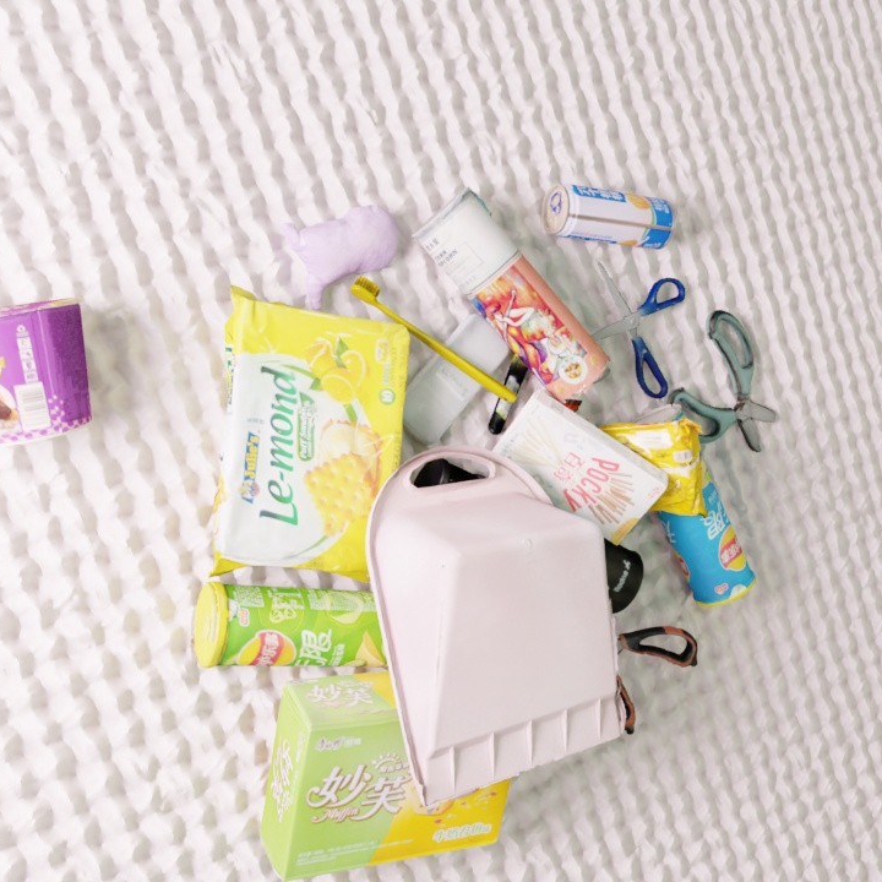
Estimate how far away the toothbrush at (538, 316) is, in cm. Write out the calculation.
Edges: (495, 276), (590, 388)
Real span across the view ≈ 14.7 cm
Span in the image = √((590 - 495)² + (388 - 276)²) = 147 px
Focal length ≈ 1120 px
Depth = focal length × real span / span in the image = 1120 × 14.7 / 147 = 112.0 cm
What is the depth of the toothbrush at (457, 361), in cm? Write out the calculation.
Edges: (354, 281), (514, 401)
Real span across the view ≈ 18.6 cm
Span in the image = √((514 - 354)² + (401 - 281)²) = 200 px
Depth = focal length × real span / span in the image = 1120 × 18.6 / 200 = 104.2 cm
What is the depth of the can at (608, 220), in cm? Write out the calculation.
Edges: (542, 208), (673, 224)
Real span across the view ≈ 13.6 cm
Span in the image = √((673 - 542)² + (224 - 208)²) = 132 px
Depth = focal length × real span / span in the image = 1120 × 13.6 / 132 = 115.4 cm
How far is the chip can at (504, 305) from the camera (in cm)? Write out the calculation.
Edges: (441, 210), (587, 391)
Real span across the view ≈ 22.2 cm
Span in the image = √((587 - 441)² + (391 - 210)²) = 233 px
Depth = focal length × real span / span in the image = 1120 × 22.2 / 233 = 106.7 cm
